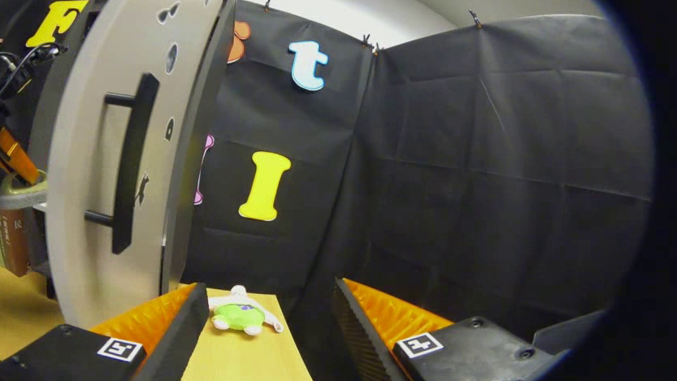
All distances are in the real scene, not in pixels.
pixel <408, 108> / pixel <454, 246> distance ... 57.6 centimeters
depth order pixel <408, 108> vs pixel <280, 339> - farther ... pixel <408, 108>
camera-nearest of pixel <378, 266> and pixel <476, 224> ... pixel <476, 224>
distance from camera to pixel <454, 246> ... 72.3 centimeters
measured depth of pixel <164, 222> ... 37.2 centimeters
